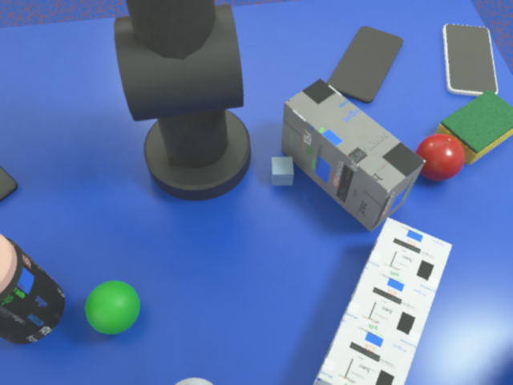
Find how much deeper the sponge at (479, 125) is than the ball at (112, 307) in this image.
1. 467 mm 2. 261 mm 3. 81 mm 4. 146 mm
4
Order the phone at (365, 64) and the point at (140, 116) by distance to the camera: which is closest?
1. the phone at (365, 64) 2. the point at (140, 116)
2
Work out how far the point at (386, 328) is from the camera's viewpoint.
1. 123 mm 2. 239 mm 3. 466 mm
3
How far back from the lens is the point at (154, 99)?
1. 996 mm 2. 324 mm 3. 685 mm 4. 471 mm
4
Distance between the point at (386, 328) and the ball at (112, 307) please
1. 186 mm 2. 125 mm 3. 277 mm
3
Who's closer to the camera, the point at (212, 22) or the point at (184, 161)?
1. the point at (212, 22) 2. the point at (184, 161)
1
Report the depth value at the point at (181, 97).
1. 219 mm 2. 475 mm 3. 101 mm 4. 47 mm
2
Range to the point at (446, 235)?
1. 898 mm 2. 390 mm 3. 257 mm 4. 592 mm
4
